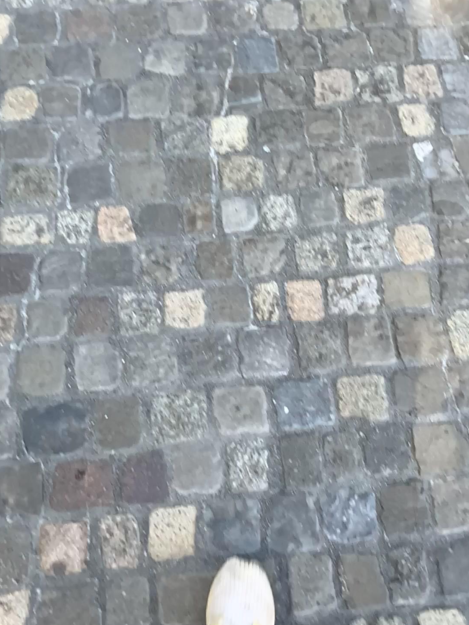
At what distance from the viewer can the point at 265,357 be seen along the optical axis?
1.32 m

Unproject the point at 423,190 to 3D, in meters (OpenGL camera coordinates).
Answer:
(0.41, 0.26, -1.49)

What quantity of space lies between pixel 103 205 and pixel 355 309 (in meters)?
0.56

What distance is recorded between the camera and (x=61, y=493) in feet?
3.94

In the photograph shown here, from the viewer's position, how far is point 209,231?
1.42 metres

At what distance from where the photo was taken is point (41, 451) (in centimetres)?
123

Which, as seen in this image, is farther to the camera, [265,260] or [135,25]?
[135,25]

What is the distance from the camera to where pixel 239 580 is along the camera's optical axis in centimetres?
111

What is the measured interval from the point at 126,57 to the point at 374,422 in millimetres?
982

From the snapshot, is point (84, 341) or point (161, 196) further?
point (161, 196)

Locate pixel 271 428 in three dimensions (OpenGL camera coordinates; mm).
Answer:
(69, -215, -1263)

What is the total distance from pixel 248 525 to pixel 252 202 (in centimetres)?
66

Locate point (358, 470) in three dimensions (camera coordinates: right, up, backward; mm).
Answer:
(226, -288, -1238)

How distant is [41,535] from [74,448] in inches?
6.2

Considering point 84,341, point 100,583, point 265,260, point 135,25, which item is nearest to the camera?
point 100,583

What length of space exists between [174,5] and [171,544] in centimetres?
121

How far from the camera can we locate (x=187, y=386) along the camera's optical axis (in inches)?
50.7

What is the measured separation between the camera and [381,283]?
4.59 ft

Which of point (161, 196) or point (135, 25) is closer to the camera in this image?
point (161, 196)

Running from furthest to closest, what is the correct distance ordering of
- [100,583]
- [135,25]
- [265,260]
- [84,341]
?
1. [135,25]
2. [265,260]
3. [84,341]
4. [100,583]

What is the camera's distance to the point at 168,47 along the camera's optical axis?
5.24 ft

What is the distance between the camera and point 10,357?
1291 mm

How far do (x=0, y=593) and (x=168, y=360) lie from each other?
492 mm
